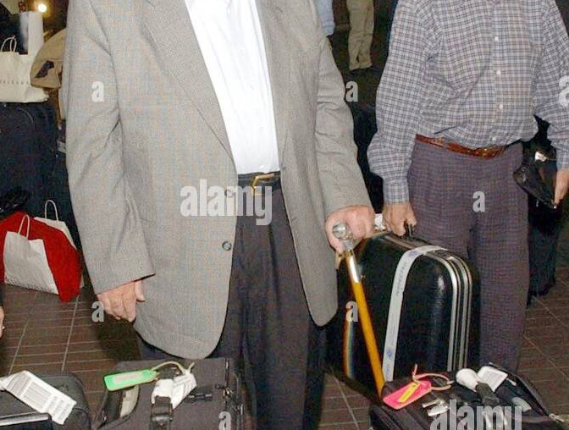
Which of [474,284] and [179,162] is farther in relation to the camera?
[474,284]

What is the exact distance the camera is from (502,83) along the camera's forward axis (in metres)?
3.70

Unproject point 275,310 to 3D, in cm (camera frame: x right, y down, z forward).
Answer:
(-3, 30, 313)

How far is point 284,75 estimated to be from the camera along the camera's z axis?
2959 mm

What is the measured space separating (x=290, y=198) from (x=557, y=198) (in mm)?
1618

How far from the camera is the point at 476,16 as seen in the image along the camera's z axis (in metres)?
3.69

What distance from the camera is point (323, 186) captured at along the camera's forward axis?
10.5ft

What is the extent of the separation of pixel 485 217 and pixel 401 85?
1.99 ft

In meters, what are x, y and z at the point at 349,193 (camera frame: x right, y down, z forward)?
(0.20, -0.07, 3.16)

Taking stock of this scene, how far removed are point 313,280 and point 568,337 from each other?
260 centimetres

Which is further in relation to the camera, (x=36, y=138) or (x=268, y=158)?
(x=36, y=138)

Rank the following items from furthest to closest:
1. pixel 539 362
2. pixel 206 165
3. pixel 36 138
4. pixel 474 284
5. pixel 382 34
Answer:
pixel 382 34 > pixel 36 138 > pixel 539 362 > pixel 474 284 > pixel 206 165

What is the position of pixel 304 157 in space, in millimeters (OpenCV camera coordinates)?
(59, -172, 3034)

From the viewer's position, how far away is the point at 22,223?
621 cm

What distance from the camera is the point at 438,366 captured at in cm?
339

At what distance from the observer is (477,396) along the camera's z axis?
2.58 m

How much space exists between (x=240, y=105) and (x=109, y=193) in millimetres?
453

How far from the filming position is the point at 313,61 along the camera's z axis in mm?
3108

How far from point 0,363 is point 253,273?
255 centimetres

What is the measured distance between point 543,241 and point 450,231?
1.92 m

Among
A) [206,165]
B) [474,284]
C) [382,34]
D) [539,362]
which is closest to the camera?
[206,165]

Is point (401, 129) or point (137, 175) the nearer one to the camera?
point (137, 175)

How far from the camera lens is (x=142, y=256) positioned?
2889 millimetres
